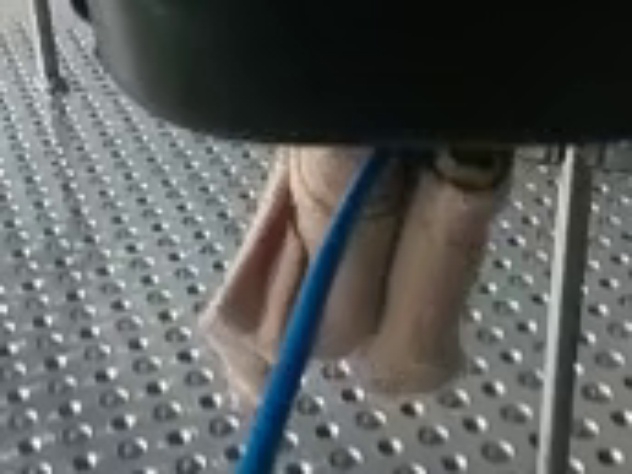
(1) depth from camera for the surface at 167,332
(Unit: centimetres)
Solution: 39.0 cm
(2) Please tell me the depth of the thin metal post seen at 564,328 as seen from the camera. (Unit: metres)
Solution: 0.270 m
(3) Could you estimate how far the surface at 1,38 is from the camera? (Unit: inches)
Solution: 28.2 in
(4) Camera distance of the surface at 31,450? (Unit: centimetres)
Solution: 33.8 cm
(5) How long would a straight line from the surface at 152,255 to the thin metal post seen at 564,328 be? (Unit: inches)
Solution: 8.4 in
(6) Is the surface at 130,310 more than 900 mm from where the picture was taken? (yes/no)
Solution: No
